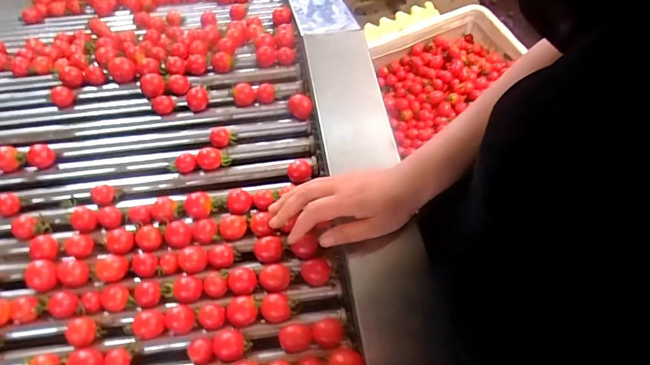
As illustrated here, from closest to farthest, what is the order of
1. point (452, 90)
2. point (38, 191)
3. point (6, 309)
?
point (6, 309) < point (38, 191) < point (452, 90)

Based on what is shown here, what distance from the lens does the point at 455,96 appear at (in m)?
1.016

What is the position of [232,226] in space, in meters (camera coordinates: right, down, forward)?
(-0.102, 0.049, 0.459)

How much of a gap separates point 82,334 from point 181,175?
0.203m

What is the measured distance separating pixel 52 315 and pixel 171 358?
0.131 metres

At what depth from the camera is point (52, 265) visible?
0.420 metres

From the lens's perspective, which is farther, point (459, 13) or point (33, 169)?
point (459, 13)

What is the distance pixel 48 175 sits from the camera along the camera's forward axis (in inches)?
19.47

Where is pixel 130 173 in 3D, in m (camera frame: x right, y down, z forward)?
(-0.241, -0.011, 0.507)

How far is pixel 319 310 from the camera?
438mm

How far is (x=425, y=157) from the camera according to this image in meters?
0.434

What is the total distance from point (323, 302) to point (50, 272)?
287 millimetres

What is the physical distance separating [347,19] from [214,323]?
1.490ft

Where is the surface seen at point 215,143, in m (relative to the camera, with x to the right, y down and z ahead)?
(-0.138, -0.049, 0.520)

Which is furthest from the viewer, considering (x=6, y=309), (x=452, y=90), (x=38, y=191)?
(x=452, y=90)

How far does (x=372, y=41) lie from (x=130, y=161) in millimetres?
688

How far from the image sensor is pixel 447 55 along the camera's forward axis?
1.059 m

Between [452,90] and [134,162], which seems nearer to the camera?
[134,162]

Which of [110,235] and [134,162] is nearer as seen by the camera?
[110,235]

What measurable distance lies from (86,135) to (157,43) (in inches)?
6.89

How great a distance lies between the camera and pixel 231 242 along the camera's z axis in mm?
464

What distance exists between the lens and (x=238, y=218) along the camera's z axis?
463 mm

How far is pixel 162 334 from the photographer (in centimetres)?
41.3
